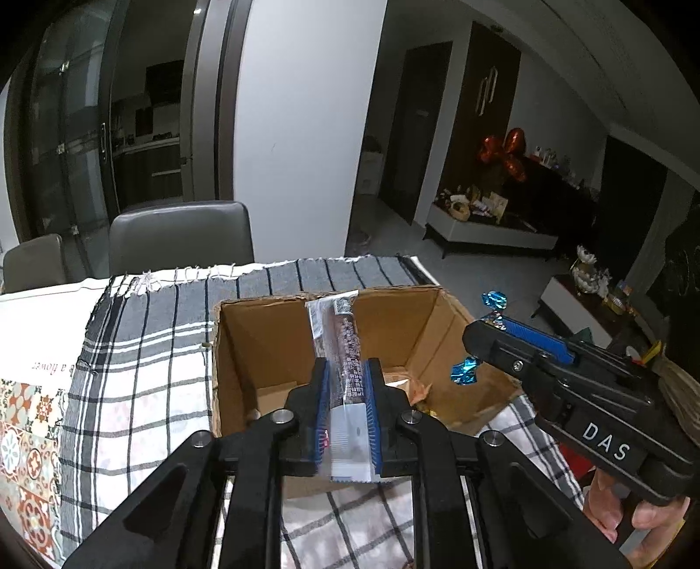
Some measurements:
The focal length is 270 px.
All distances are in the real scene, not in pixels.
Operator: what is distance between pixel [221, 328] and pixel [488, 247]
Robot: Approximately 2.87 meters.
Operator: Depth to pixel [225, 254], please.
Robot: Estimated at 0.54 meters.
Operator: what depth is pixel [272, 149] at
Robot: It's roughly 1.03 meters from the lens.
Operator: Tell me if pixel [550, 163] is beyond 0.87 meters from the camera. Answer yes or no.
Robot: Yes.
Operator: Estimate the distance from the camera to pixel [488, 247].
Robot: Estimated at 2.52 meters.
